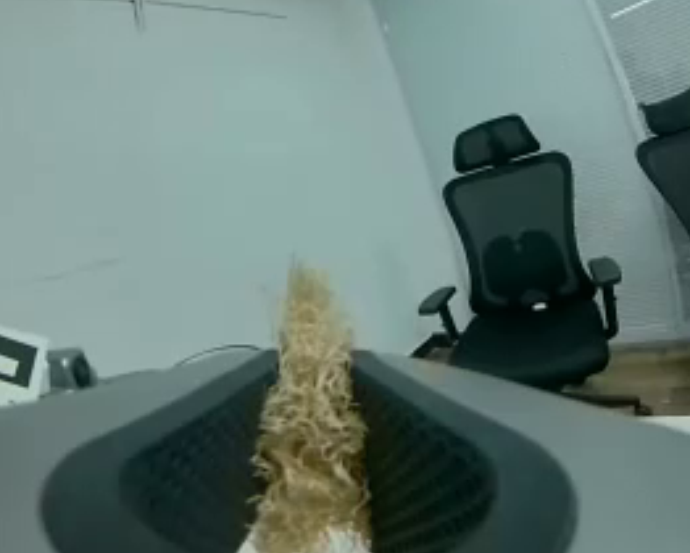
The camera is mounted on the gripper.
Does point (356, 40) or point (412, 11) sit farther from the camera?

point (356, 40)

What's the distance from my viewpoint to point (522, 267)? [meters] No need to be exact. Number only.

1.5

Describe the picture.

A gripper's dark ridged fingers are around a tan, frayed, fibrous object, with a black mesh office chair and pale walls in the background.

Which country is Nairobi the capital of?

Nairobi is the capital of Kenya.

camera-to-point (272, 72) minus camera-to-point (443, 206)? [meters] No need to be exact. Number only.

-0.4

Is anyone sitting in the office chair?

No, it's empty.

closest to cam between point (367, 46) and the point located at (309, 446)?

point located at (309, 446)

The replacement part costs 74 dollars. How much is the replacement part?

74 dollars

